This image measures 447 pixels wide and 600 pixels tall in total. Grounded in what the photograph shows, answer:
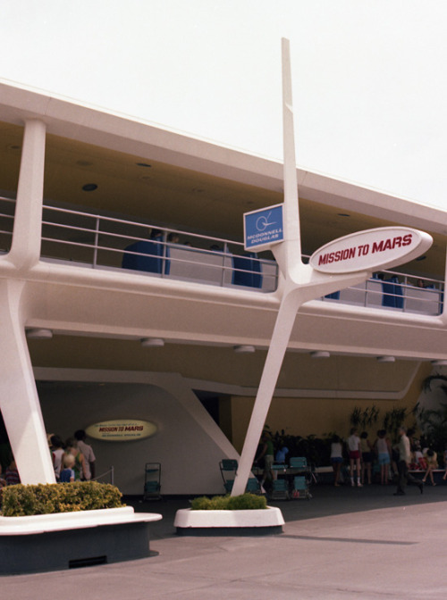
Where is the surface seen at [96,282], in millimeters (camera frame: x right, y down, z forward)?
(-2173, -299, 12836)

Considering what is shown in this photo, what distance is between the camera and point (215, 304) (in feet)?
47.9

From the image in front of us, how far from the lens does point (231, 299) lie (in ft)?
47.9

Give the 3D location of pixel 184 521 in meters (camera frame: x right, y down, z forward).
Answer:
(-0.65, 3.69, 12.41)

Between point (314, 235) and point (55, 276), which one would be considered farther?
point (314, 235)

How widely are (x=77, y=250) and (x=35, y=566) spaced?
10.6 m

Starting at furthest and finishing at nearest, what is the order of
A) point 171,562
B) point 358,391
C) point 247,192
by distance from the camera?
point 358,391
point 247,192
point 171,562

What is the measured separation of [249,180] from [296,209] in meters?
2.32

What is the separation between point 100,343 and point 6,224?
361cm

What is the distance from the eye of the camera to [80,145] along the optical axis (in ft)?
44.5

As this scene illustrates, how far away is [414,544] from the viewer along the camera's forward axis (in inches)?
414

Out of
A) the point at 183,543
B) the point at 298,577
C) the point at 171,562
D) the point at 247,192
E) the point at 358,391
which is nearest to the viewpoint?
the point at 298,577

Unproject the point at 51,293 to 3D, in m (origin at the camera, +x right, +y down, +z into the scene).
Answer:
(-2.93, -0.11, 12.73)

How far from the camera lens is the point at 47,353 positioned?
57.8 feet

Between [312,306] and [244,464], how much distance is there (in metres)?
4.17

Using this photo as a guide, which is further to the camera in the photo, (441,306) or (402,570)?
(441,306)

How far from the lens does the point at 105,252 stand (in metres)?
18.6

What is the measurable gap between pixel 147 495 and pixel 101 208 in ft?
24.0

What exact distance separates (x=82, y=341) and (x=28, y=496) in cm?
835

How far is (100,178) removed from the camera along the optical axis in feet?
50.9

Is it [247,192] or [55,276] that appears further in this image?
[247,192]

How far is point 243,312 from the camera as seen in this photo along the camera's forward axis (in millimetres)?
15156

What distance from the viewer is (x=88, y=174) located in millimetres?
15289
